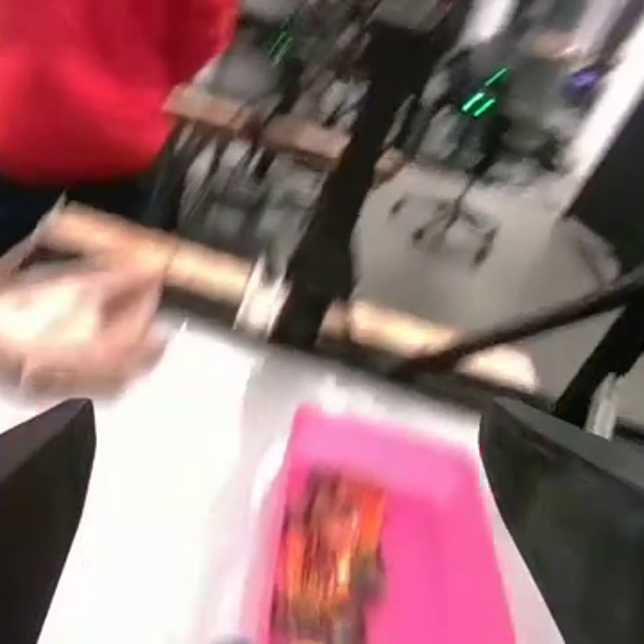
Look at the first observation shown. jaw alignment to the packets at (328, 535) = Right by 6.7cm / down by 29.4cm.
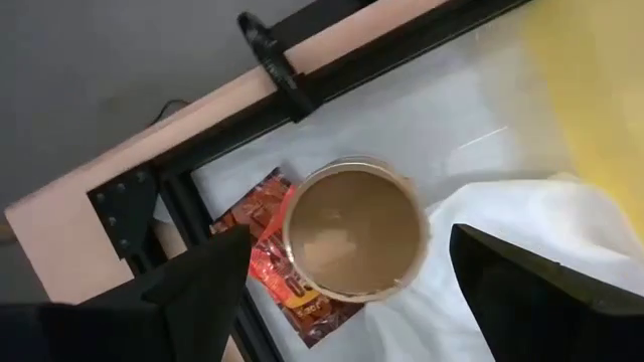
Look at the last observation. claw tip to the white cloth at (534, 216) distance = 13.2cm.
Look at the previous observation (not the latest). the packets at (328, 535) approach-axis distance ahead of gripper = 32.3cm.
